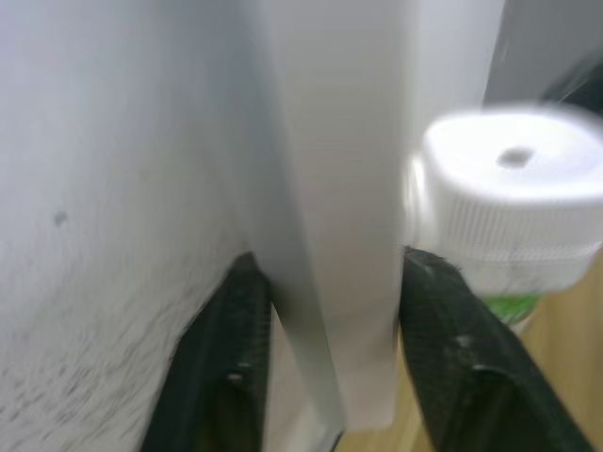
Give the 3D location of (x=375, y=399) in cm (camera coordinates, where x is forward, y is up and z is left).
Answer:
(10.5, -4.9, -2.1)

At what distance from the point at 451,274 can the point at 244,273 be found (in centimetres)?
4.1

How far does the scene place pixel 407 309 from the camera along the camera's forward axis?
77mm

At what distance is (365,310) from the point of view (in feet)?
0.253

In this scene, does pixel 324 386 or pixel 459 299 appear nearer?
pixel 459 299

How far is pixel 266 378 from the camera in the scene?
0.067 meters

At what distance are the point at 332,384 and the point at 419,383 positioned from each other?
3.2cm

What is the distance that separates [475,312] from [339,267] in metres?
0.025

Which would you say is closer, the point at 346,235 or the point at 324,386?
the point at 346,235

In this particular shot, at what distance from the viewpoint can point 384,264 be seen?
69mm

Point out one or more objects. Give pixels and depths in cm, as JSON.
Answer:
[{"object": "strip", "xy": [329, 235], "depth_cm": 6.5}]

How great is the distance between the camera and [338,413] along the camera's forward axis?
11.0 cm

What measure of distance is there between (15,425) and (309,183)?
3.42 inches

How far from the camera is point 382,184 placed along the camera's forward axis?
60mm

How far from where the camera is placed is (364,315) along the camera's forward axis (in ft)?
0.257

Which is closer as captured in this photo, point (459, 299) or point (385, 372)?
point (459, 299)

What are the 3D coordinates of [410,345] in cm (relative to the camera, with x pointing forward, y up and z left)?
(7.6, -2.4, -2.2)

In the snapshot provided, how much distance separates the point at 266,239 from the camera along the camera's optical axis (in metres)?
0.071
